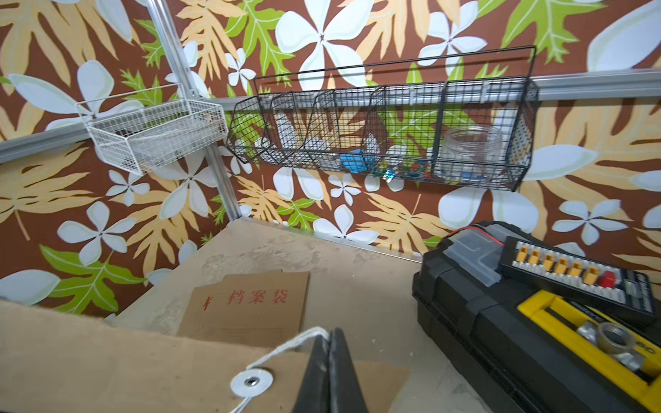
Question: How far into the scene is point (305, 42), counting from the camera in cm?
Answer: 51.7

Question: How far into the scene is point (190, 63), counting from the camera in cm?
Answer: 69.3

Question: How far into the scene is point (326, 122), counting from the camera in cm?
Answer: 59.1

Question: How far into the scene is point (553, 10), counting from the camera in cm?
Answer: 34.6

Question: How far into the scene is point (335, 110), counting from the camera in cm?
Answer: 56.1

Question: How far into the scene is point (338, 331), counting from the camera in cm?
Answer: 8.8

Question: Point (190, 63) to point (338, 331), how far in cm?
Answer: 85.2

